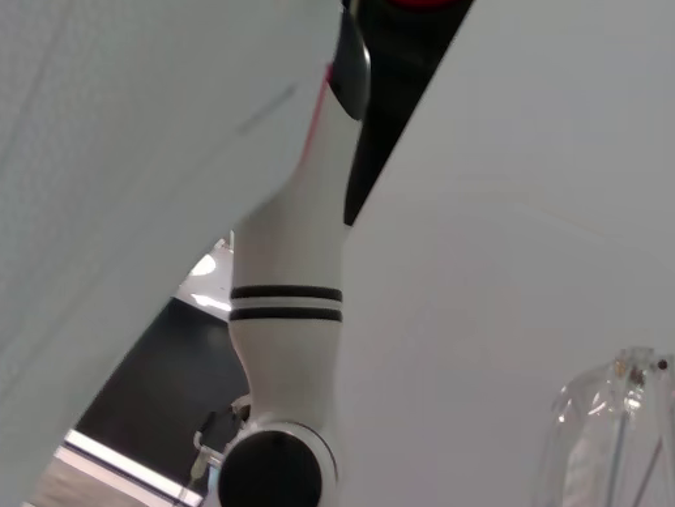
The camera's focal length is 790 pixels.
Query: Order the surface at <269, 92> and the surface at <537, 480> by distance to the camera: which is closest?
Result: The surface at <269, 92>.
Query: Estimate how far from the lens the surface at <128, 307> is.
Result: 29.7cm.
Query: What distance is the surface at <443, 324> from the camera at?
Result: 82.6cm.
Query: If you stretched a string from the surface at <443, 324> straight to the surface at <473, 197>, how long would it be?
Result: 14.6cm.
